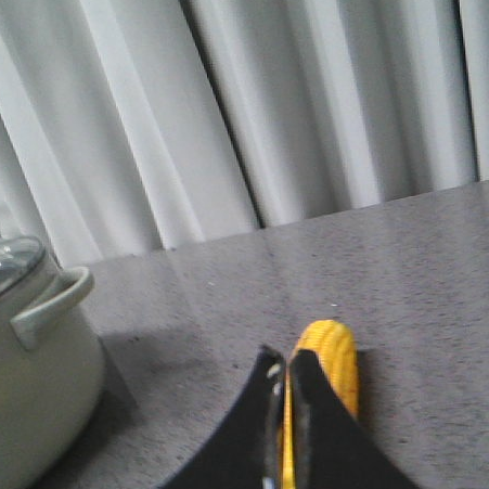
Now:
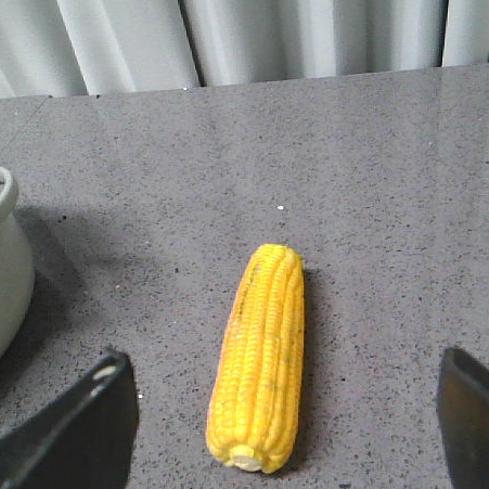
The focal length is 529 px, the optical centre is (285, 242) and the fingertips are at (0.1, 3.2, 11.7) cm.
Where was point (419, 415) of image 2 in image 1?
[488, 466]
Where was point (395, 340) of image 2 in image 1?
[456, 401]
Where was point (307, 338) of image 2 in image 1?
[364, 409]
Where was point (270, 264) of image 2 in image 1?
[320, 333]
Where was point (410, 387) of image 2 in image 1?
[476, 441]
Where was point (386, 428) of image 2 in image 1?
[453, 482]
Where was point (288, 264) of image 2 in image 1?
[338, 333]
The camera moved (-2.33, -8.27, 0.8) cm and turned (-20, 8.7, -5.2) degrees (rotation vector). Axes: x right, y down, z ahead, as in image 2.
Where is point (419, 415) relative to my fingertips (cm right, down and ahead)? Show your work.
Match in image 1: (488, 466)
Lens distortion: small
With the camera's turn undone = (488, 466) rotated by (20, -8.7, 5.2) degrees = (377, 276)
Shift in y = 276 − 415 = -139 px
Pixels from centre = 276 − 242 = 34 px
Depth = (focal length × move down − pixels from centre × move ahead) / shift = (529 × (-8.27) − 34 × 0.8) / (-139) = (-4374.83 − 27.2) / (-139) = -4402.03 / (-139) = 31.7 cm
Right of the camera = (x − centre x) × depth / focal length = (419 − 285) × 31.7 / 529 = 8.0 cm
Down from the camera = (y − centre y) × depth / focal length = (415 − 242) × 31.7 / 529 = 10.4 cm
From the fingertips = (right, down, depth) − fingertips = (8.0, 10.4, 31.7) − (0.1, 3.2, 11.7) = (7.9, 7.2, 20.0) cm
Is that point where the fingertips would close? no
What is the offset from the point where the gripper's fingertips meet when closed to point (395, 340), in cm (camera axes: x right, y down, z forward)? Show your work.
Match in image 1: (456, 401)
Lens distortion: small
With the camera's turn undone = (456, 401) rotated by (20, -8.7, 5.2) degrees = (359, 220)
Shift in y = 220 − 340 = -120 px
Pixels from centre = 220 − 242 = -22 px
Depth = (focal length × move down − pixels from centre × move ahead) / shift = (529 × (-8.27) − (-22) × 0.8) / (-120) = (-4374.83 − (-17.6)) / (-120) = -4357.23 / (-120) = 36.3 cm
Right of the camera = (x − centre x) × depth / focal length = (395 − 285) × 36.3 / 529 = 7.5 cm
Down from the camera = (y − centre y) × depth / focal length = (340 − 242) × 36.3 / 529 = 6.7 cm
From the fingertips = (right, down, depth) − fingertips = (7.5, 6.7, 36.3) − (0.1, 3.2, 11.7) = (7.4, 3.5, 24.6) cm
Is that point where the fingertips would close? no
